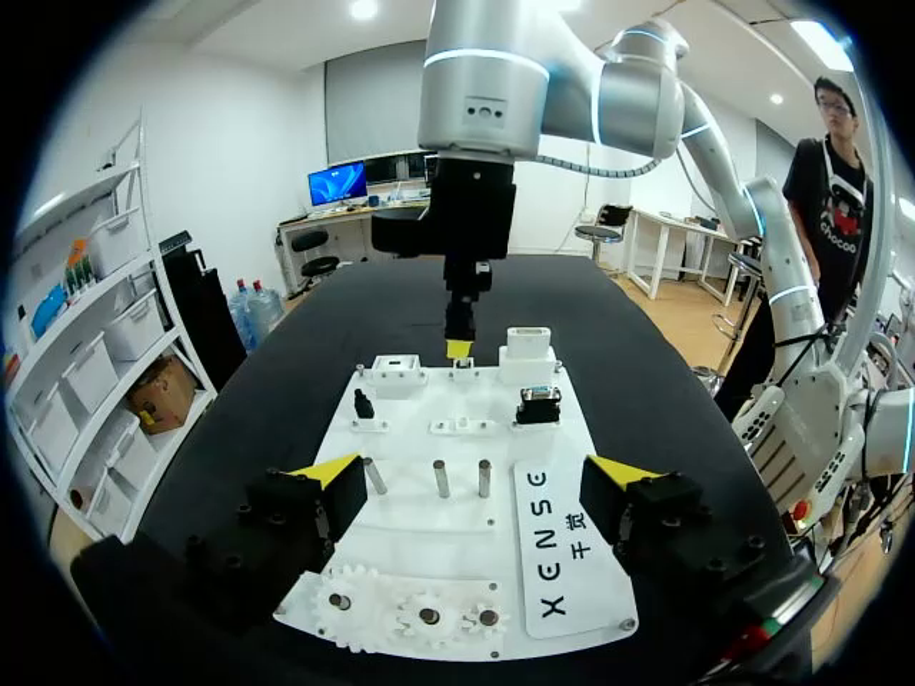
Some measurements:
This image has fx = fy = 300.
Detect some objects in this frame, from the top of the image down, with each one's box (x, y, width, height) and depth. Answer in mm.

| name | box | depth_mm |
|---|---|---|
| computer monitor | [309, 161, 58, 45] | 2433 |
| white desk | [625, 209, 114, 97] | 1873 |
| plastic water bottle | [229, 279, 28, 74] | 1505 |
| white assembly board | [274, 356, 364, 306] | 178 |
| metal peg | [433, 460, 17, 39] | 193 |

